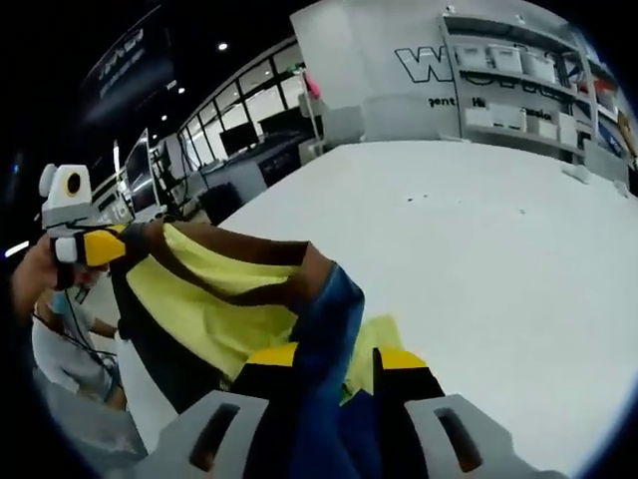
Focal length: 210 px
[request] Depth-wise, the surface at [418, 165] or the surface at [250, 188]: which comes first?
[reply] The surface at [418, 165].
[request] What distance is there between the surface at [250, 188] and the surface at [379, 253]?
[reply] 7.1 feet.
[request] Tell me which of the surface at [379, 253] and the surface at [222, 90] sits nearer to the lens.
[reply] The surface at [379, 253].
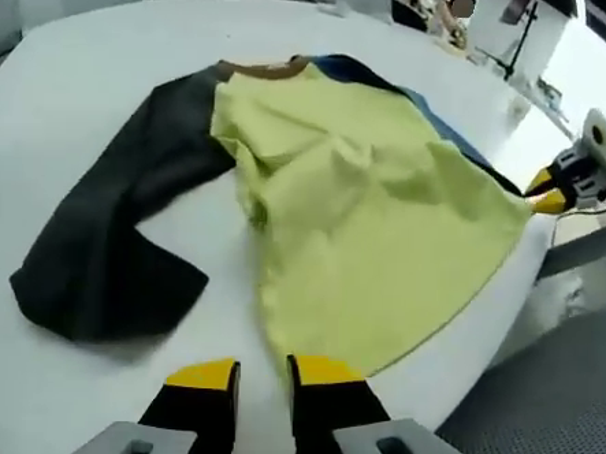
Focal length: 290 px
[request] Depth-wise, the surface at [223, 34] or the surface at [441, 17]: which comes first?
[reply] The surface at [223, 34].
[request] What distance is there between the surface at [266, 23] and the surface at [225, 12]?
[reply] 0.5 feet.
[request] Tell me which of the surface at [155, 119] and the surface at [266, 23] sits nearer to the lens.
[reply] The surface at [155, 119].
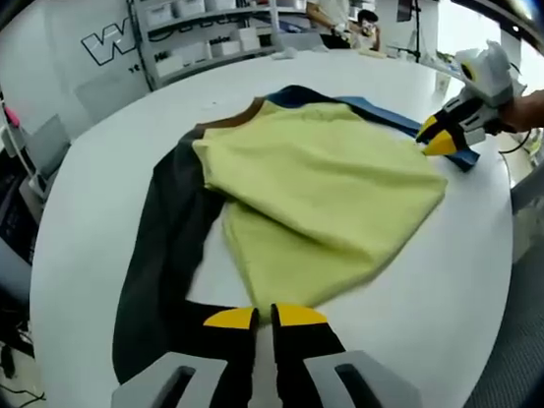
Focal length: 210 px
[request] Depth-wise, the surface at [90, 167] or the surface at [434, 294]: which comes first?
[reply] The surface at [434, 294].
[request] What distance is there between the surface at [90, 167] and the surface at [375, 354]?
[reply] 1.8 feet.
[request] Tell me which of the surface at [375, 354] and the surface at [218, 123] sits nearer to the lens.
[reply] The surface at [375, 354].
